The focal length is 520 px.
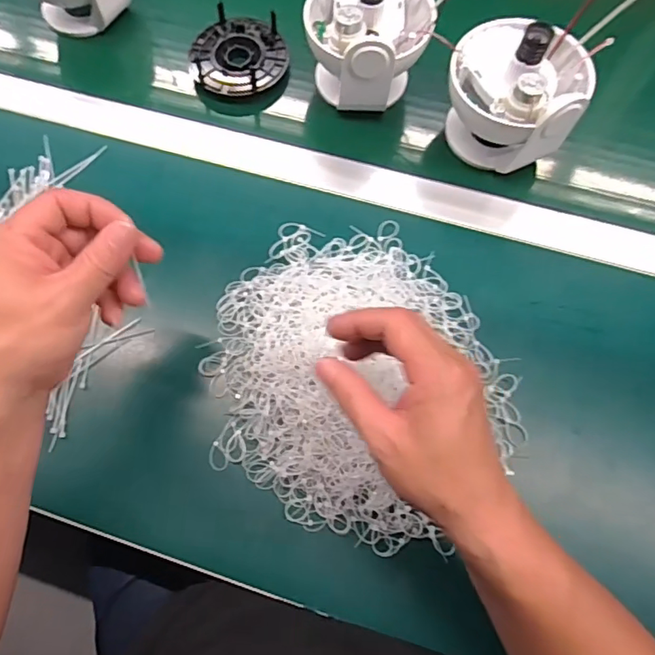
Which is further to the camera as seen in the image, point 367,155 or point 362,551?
point 367,155

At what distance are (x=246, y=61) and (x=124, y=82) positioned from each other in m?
0.175

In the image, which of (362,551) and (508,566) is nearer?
(508,566)

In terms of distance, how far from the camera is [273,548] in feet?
1.327

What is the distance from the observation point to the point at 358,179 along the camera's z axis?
59.5 centimetres

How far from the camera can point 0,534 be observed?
0.304 m

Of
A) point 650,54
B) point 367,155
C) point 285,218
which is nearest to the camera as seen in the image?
point 285,218

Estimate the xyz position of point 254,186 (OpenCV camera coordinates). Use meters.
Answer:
(-0.071, -0.137, 0.500)

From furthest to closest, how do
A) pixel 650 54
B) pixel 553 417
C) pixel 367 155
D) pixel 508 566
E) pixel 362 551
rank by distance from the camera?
pixel 650 54, pixel 367 155, pixel 553 417, pixel 362 551, pixel 508 566

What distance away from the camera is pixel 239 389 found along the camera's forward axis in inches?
16.59

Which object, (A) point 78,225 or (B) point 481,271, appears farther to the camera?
(B) point 481,271

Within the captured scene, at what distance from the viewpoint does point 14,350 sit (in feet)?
0.874

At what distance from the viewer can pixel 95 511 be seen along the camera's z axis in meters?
0.403

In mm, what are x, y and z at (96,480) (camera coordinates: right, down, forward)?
(-188, 125, 410)

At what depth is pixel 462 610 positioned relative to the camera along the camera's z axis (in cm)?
37.7

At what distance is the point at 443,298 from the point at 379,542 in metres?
0.205

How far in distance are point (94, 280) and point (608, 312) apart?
401 millimetres

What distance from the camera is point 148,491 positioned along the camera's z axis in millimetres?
416

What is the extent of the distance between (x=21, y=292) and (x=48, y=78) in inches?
17.85

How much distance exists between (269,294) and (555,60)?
32.8 centimetres

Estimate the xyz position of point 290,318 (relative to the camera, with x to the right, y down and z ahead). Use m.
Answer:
(-0.031, -0.007, 0.425)

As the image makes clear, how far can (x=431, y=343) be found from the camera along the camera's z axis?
0.288m

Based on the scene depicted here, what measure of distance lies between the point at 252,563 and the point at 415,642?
0.129 m
